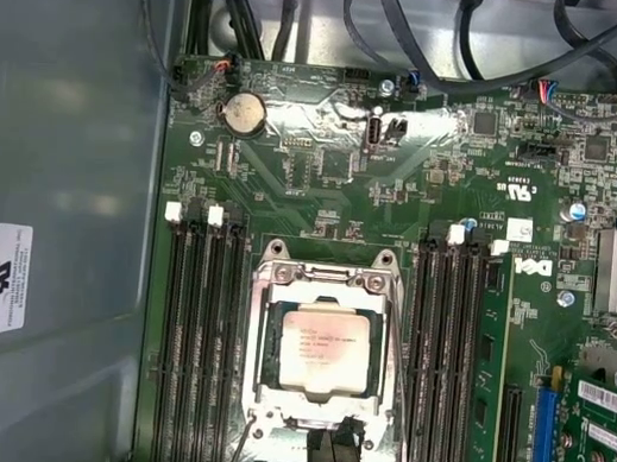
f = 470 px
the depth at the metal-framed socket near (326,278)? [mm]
Maybe 234 millimetres.
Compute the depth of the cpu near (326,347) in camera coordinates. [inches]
Approximately 9.0 inches.
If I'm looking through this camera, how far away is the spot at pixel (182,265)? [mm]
Maybe 235 millimetres.
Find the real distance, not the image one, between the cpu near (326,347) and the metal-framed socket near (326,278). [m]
About 0.034 metres.
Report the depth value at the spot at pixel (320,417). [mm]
About 221 millimetres.
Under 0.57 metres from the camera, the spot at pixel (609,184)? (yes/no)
yes
